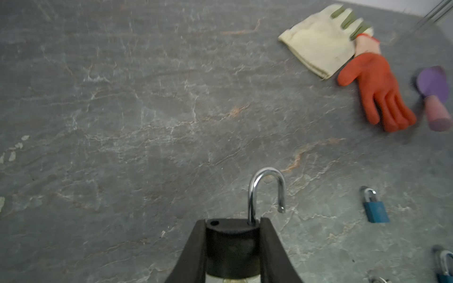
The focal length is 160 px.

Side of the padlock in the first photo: right.
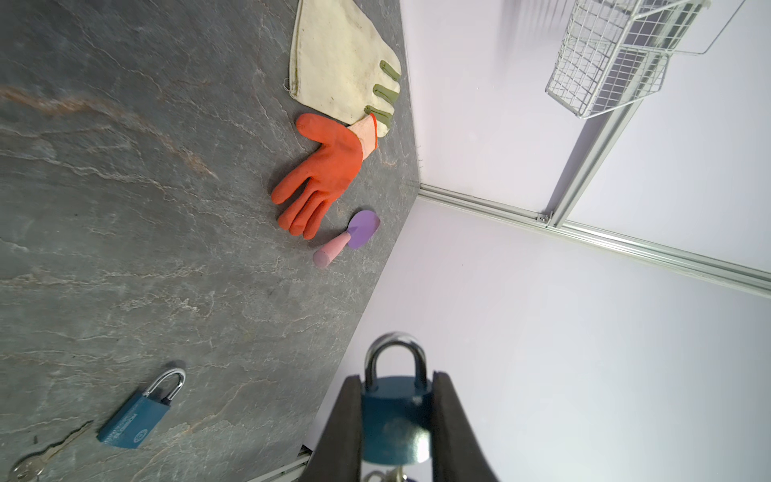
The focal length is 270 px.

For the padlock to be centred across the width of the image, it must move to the right.
